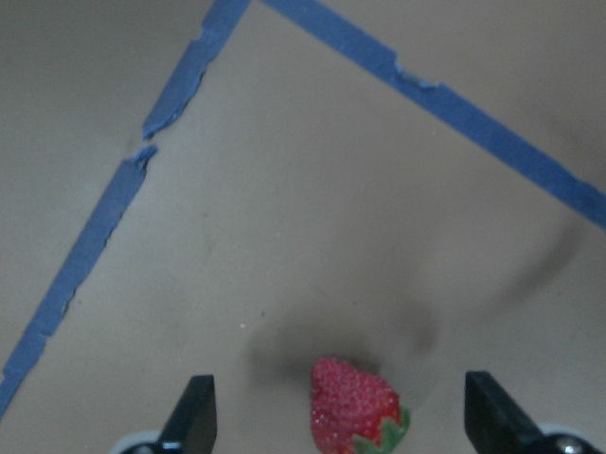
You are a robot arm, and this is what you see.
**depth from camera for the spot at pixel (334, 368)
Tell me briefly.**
The spot at pixel (334, 368) sits 15.4 cm from the camera.

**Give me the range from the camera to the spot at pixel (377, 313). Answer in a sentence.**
The distance from the camera to the spot at pixel (377, 313) comes out to 15.9 cm.

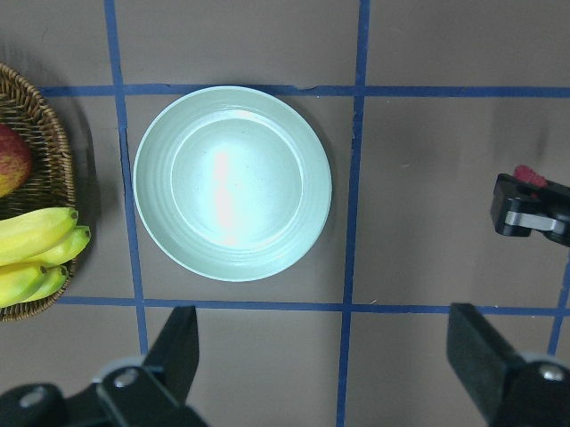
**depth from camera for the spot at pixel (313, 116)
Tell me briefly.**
The spot at pixel (313, 116) sits 41.3 cm from the camera.

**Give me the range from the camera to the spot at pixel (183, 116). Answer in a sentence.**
The distance from the camera to the spot at pixel (183, 116) comes out to 40.2 cm.

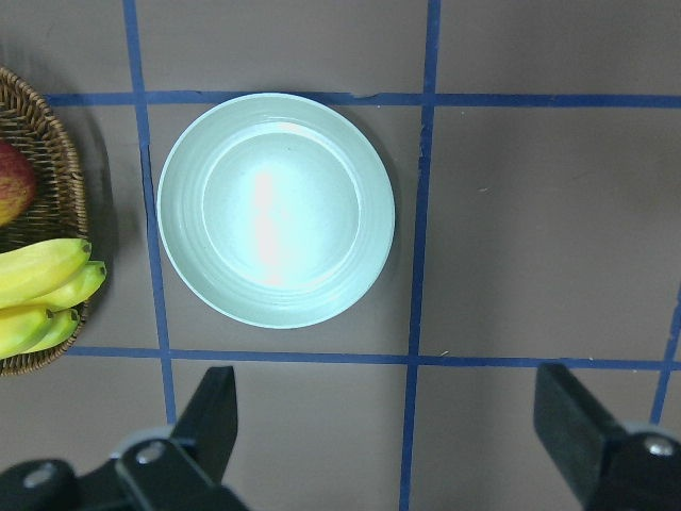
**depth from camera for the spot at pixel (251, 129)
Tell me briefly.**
The spot at pixel (251, 129) sits 40.5 cm from the camera.

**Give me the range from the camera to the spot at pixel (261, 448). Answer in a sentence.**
The distance from the camera to the spot at pixel (261, 448) comes out to 50.7 cm.

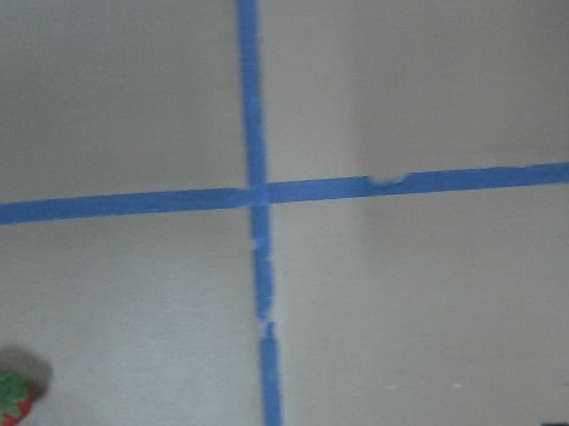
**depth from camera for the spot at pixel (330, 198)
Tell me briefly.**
The spot at pixel (330, 198) sits 26.9 cm from the camera.

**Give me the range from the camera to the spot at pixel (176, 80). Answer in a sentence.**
The distance from the camera to the spot at pixel (176, 80) comes out to 26.5 cm.

